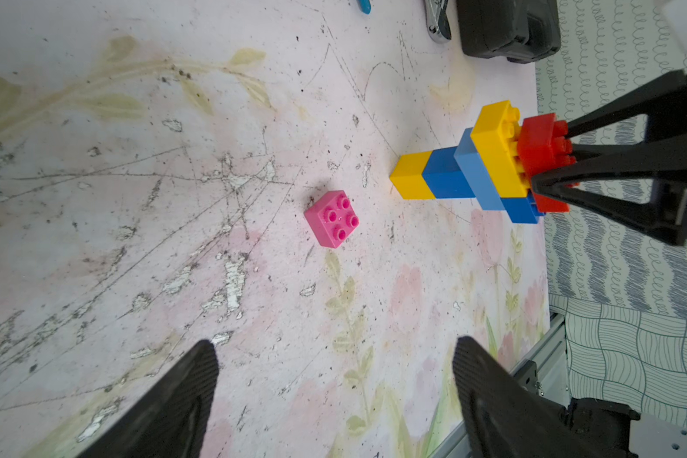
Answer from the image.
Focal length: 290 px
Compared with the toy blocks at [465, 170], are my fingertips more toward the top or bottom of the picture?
Bottom

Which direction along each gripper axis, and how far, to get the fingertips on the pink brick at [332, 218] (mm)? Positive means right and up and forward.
[-2, -31, 128]

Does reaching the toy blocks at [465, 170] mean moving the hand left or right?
right

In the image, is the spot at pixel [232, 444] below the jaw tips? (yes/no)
Yes

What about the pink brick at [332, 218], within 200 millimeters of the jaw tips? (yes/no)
Yes

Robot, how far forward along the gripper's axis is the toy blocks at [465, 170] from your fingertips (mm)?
157

